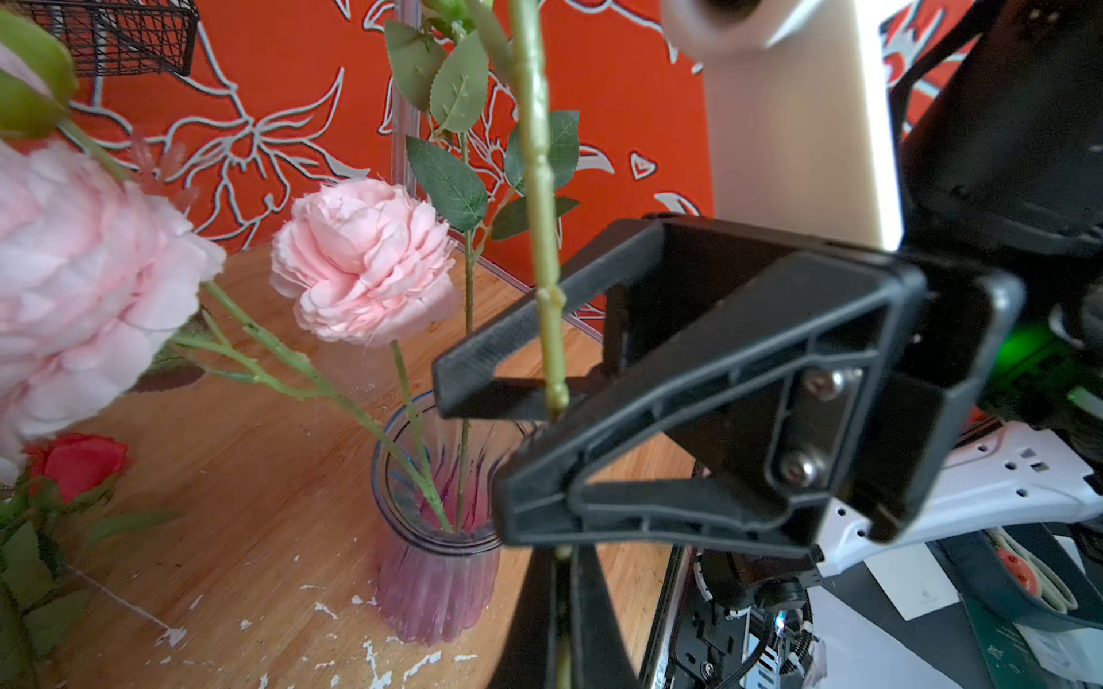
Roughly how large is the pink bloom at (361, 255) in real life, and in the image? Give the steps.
Physical size ≈ 6.7 cm
Edges: (354, 180), (371, 345)
Size in the image = √((371 − 354)² + (345 − 180)²) = 166 px
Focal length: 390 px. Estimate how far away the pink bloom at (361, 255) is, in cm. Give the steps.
Distance = focal length × physical size / size in the image = 390 × 6.7 / 166 = 15.7 cm
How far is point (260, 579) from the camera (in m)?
0.332
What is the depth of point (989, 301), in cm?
7.7
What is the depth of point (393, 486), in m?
0.215
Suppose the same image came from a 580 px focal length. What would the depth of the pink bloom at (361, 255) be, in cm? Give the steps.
Distance = focal length × physical size / size in the image = 580 × 6.7 / 166 = 23.4 cm
